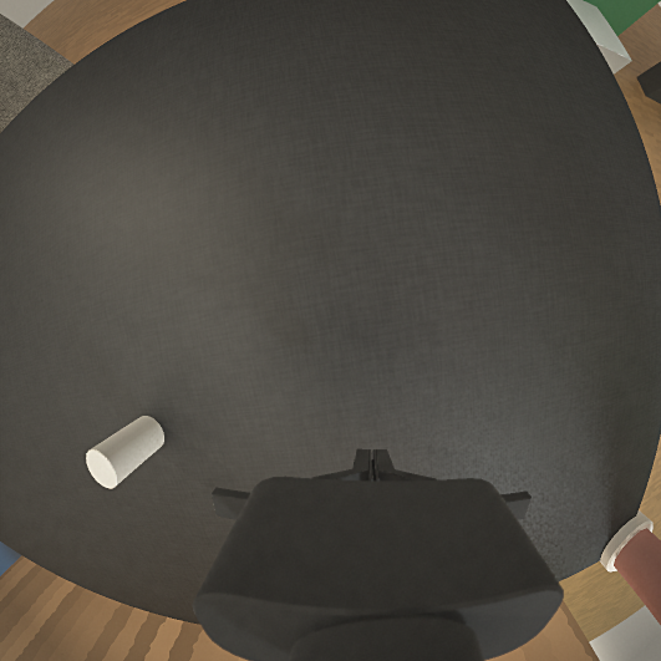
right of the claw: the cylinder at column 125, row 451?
No
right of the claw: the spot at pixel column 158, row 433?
No
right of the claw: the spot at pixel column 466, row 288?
Yes
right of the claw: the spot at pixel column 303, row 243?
No
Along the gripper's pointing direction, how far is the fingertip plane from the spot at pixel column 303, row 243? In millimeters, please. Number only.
48
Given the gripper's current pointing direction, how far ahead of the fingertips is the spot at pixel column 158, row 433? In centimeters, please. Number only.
4.0
